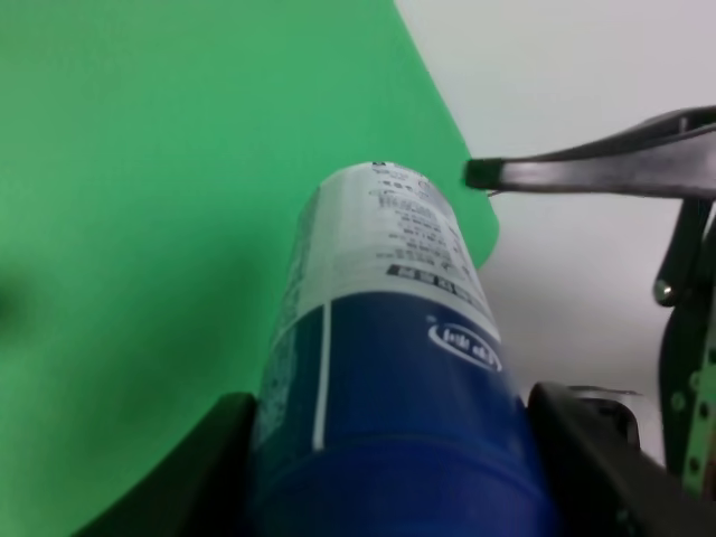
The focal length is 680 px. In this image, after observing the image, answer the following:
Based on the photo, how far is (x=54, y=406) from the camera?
0.379 metres

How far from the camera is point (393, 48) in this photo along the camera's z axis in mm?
713

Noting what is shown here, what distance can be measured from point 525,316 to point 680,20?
409 mm

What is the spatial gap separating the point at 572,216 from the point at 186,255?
1.683ft

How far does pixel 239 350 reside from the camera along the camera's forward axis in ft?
1.598

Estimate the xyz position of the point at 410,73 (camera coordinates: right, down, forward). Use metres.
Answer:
(0.057, -0.205, 0.730)

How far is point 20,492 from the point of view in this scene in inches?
14.01

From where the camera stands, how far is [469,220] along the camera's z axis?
0.773 meters

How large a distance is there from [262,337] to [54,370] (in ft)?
0.516

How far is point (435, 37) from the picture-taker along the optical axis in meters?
0.756

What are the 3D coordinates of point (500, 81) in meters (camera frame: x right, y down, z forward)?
(0.160, -0.205, 0.764)

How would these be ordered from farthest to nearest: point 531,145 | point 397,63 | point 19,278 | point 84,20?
point 531,145, point 397,63, point 84,20, point 19,278

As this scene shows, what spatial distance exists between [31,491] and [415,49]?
57.9 cm

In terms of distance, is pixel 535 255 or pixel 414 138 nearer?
pixel 414 138

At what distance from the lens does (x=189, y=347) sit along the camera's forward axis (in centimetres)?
45.6

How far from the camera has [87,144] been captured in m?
0.429

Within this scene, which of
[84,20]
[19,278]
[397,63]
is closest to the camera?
[19,278]

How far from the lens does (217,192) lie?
50.1 centimetres

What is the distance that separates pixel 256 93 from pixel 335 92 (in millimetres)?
99

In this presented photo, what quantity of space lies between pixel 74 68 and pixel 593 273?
2.127 ft

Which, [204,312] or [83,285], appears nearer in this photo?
[83,285]

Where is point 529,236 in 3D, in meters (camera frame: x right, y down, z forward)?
(0.214, -0.035, 0.844)

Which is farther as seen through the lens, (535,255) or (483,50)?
(535,255)
